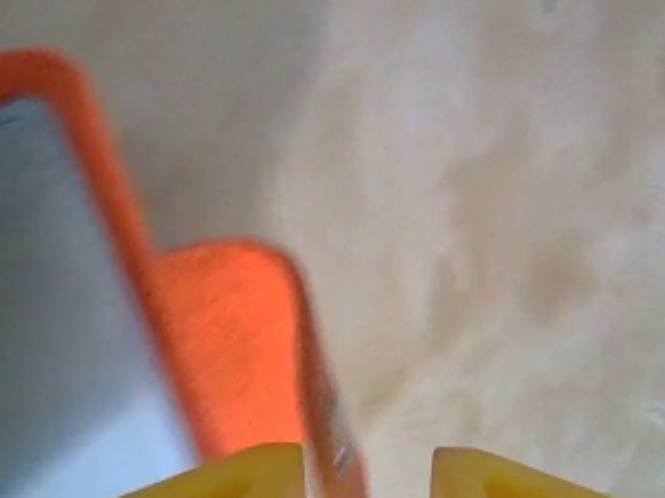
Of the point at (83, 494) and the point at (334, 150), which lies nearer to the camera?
point at (83, 494)
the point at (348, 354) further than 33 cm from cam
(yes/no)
No
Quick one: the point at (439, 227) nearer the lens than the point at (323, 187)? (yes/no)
No
